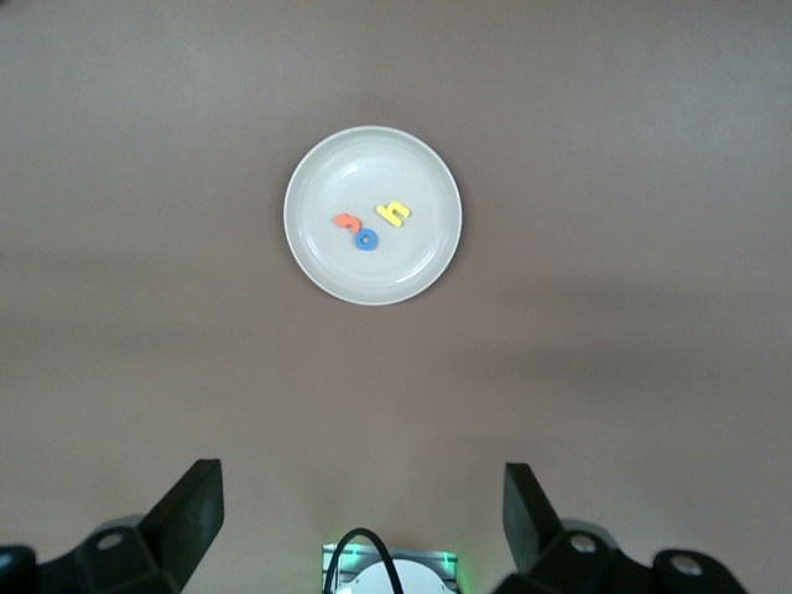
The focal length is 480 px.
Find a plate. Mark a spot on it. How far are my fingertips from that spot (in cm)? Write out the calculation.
Where the fingertips would meet: at (367, 473), depth ≈ 16.4 cm
Plate: at (373, 207), depth ≈ 54.9 cm
Forward = object depth - fingertip depth = 54.9 - 16.4 = 38.5 cm
Right of the fingertips ≈ -1.9 cm
Down from the fingertips ≈ -16.5 cm
Distance = √(forward² + right² + down²) = √(38.5² + (-1.9)² + (-16.5)²) = 41.9 cm
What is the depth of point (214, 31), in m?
0.508
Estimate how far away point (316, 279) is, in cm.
55.7
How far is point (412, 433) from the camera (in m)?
0.634
